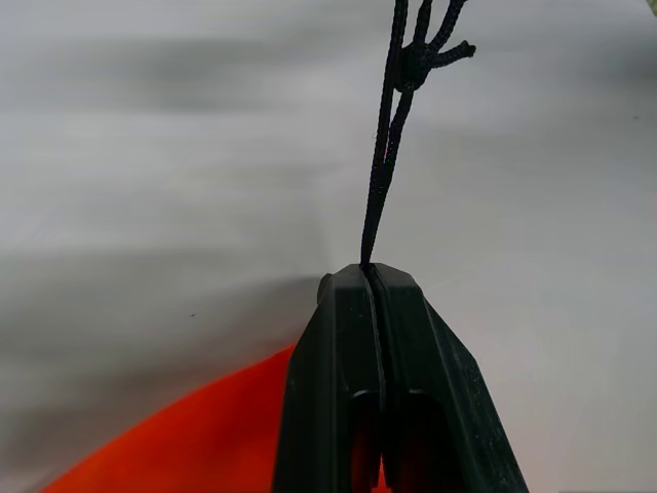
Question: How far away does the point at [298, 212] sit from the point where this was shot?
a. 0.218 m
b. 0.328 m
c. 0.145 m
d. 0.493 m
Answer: c.

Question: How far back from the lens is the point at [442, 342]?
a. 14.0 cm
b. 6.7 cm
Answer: b.

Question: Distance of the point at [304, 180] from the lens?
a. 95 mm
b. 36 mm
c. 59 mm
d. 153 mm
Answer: d.

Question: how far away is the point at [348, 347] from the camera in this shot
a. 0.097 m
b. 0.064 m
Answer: b.

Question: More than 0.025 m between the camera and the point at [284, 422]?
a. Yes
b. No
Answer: a.

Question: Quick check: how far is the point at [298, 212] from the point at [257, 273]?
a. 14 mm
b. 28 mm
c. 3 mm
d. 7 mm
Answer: b.

